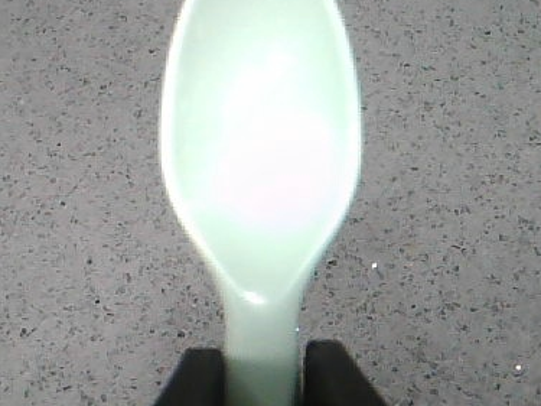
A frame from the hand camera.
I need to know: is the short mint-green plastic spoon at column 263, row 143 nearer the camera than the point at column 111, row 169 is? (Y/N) Y
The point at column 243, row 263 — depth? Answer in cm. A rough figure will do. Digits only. 12
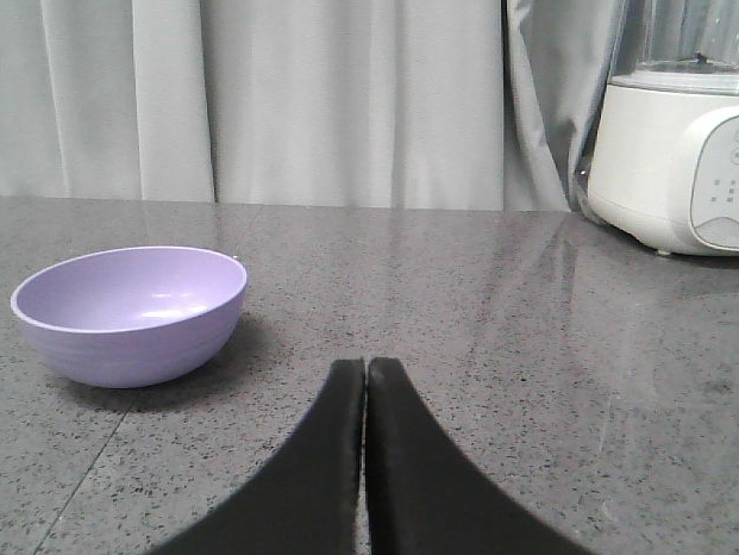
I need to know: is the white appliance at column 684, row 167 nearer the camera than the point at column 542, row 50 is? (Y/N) Y
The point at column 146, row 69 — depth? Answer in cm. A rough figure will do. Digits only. 71
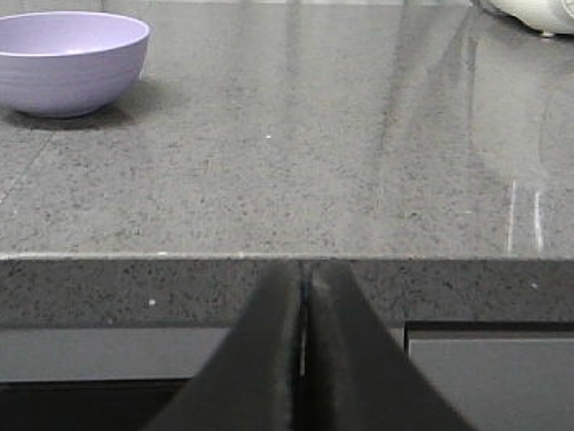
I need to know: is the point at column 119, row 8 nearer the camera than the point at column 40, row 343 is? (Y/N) N
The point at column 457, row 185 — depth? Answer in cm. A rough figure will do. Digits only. 49
